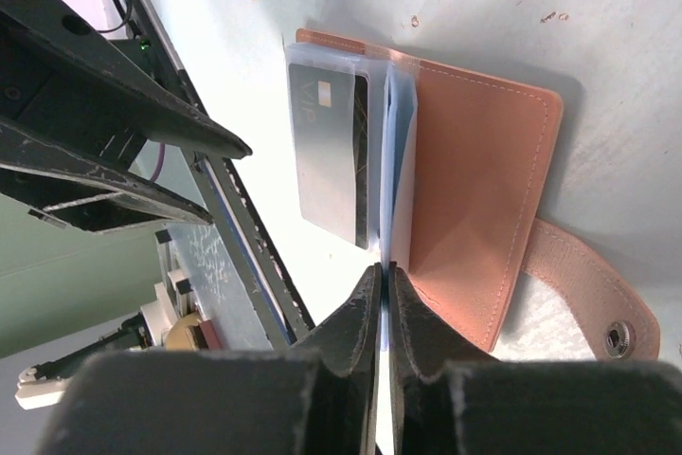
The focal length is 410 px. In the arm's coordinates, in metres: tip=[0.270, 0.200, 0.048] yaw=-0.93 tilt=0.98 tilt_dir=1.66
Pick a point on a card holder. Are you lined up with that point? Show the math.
Card holder: pixel (487, 118)
Spot straight below the gripper: (450, 246)
Gap right in the image ≈ 0.011 m
Gap up in the image ≈ 0.053 m
Image right, in the arm's axes = (cos(yaw), sin(yaw)) = (cos(-0.93), sin(-0.93)) = (0.598, -0.802)
Image up, in the arm's axes = (-sin(yaw), cos(yaw)) = (0.802, 0.598)
Move = gap right × image right + gap up × image up = 0.011 × (0.598, -0.802) + 0.053 × (0.802, 0.598) = (0.049, 0.023) m
Target = tip + move = (0.270, 0.200) + (0.049, 0.023) = (0.319, 0.223) m
Length of the move = √(0.049² + 0.023²) = 0.054 m
Lined up (within 0.02 m)? 0.054 ≥ 0.02, so no
